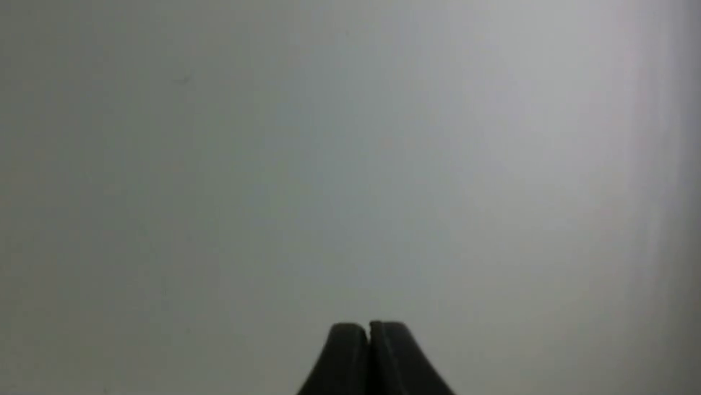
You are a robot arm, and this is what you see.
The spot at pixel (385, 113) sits 31.6 in from the camera.
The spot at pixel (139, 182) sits 31.4 in from the camera.
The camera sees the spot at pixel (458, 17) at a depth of 31.3 in.
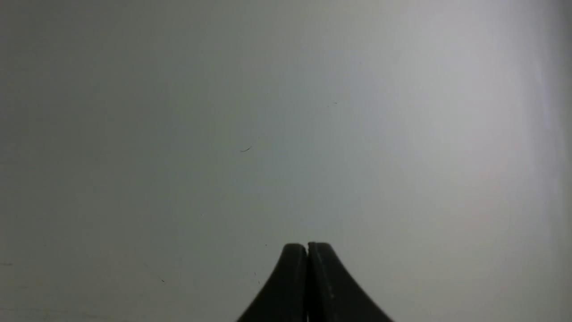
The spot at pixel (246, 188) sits 32.8 in from the camera.
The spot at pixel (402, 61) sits 31.7 in from the camera.
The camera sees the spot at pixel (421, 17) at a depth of 31.6 in.
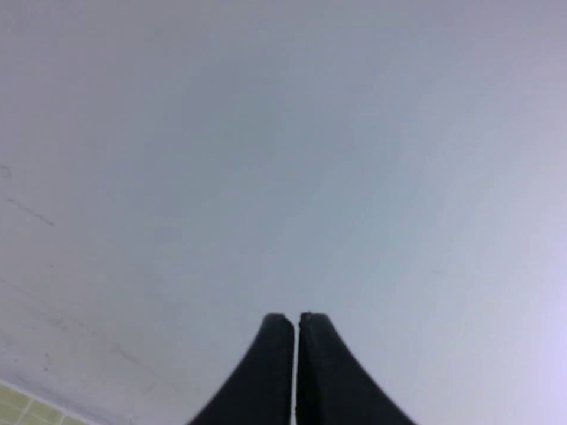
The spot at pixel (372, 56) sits 24.5 in from the camera.
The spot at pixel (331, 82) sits 24.8 in from the camera.
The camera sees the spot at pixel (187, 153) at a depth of 25.6 in.
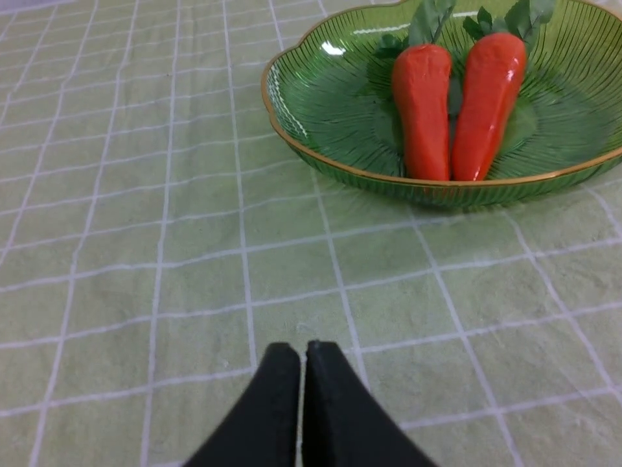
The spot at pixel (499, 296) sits 11.0 in from the camera.
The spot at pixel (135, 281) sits 12.2 in from the camera.
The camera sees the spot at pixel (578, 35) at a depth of 16.2 in.
